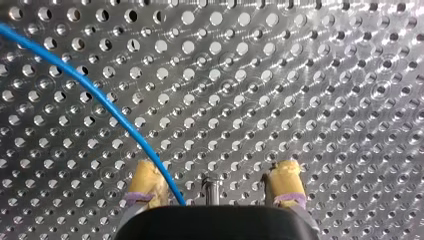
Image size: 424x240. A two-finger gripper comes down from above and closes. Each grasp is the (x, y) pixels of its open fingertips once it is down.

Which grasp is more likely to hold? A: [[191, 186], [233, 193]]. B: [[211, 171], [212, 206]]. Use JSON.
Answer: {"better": "A", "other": "slips"}

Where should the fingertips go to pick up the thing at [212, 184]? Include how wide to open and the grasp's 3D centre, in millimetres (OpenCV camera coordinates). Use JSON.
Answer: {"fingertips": [[199, 187], [225, 190]], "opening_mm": 24, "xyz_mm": [-1, 54, 266]}

